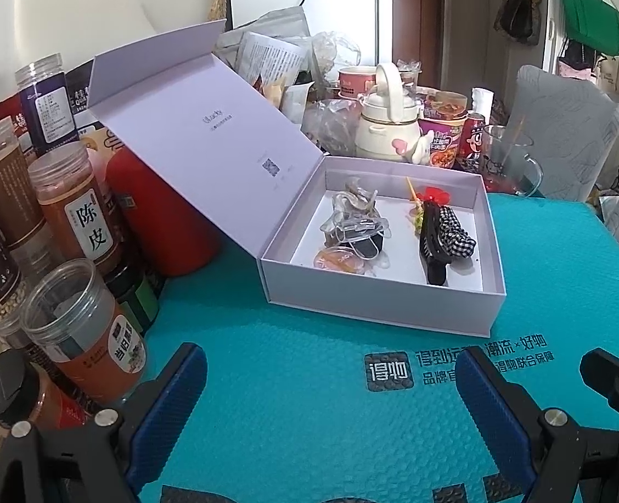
With the teal bubble mat at (329, 430) as zero, what's the depth of the checked scrunchie at (456, 233) (m)? Just the number.
0.120
Where along the depth axis is the red bottle at (159, 216), counting from the camera (m)? Just the number.
0.328
The cream kettle at (386, 116) and the open pale lilac box at (384, 309): which one is nearer to the camera?
open pale lilac box
Let me know the depth of point (129, 206). Answer in m. Just the number.
0.318
I need the depth offset of point (548, 47) relative to point (66, 257), please. Answer in m. Just the number.
1.020
Would you say point (67, 246) or point (568, 305) is farther from the camera?
point (568, 305)
